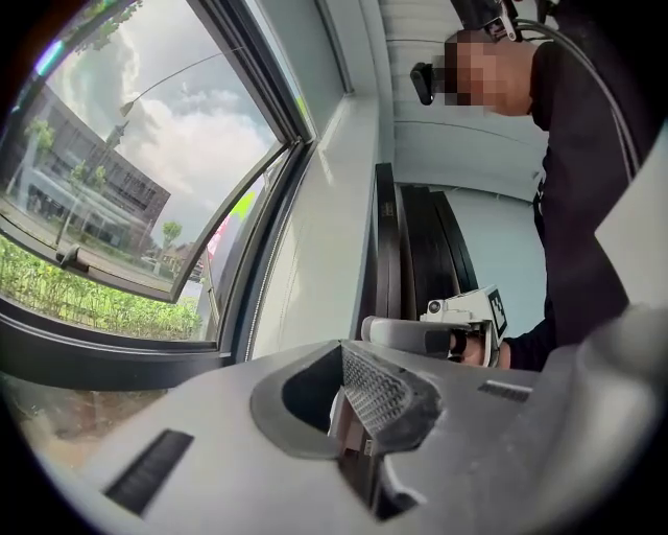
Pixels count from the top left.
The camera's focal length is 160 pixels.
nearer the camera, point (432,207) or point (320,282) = point (320,282)
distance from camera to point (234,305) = 339 mm
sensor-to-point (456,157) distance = 1203 mm
